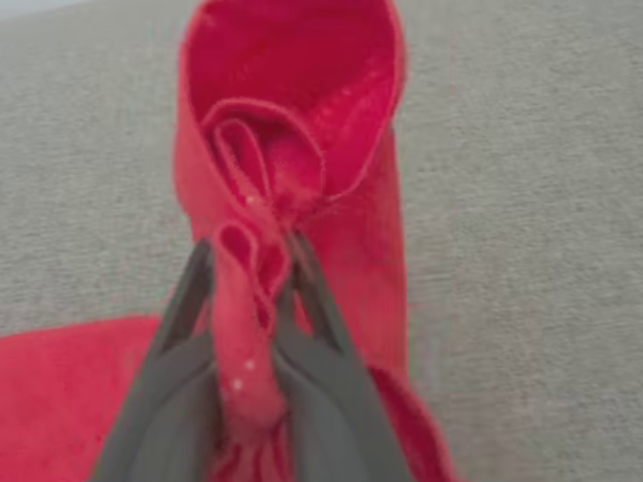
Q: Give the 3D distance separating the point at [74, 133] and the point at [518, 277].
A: 196 mm
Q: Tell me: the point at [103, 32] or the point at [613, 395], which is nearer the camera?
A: The point at [613, 395]
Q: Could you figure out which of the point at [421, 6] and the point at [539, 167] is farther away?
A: The point at [421, 6]
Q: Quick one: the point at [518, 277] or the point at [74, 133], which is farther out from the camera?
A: The point at [74, 133]
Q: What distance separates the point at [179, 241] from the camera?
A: 239 mm
